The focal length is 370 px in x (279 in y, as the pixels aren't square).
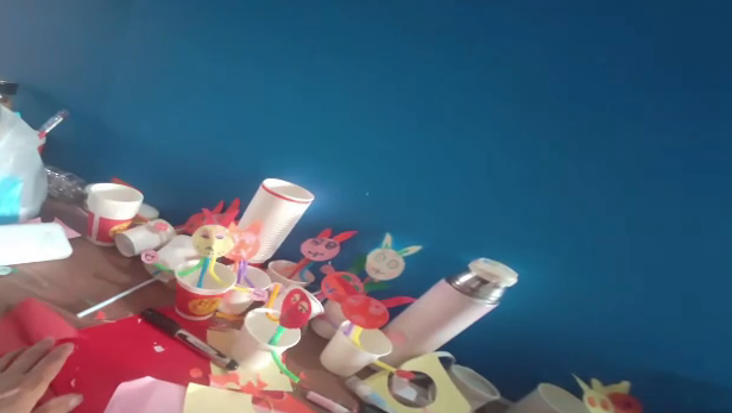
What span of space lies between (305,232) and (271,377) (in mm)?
264

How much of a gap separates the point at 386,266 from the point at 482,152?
24.6 cm

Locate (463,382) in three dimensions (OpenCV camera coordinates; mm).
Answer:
(121, 298, 511)

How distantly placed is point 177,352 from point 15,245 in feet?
0.87

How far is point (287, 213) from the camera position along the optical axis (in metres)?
0.49

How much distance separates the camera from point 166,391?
0.990ft

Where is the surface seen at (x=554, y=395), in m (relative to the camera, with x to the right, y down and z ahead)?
(0.234, 0.325, 0.554)

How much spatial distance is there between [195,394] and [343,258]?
0.31m

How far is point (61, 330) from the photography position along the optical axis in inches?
11.38

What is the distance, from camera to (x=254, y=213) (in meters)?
0.48

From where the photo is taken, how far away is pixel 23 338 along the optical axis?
261mm

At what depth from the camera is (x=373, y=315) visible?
1.451 feet

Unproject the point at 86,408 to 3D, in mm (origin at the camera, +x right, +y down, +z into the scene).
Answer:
(-233, 234, 242)

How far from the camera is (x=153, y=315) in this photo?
38.4 cm

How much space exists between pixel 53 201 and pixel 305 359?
1.765 ft

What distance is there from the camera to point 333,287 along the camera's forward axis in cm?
51.4

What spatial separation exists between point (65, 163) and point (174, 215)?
9.95 inches

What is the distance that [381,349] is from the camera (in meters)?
0.47
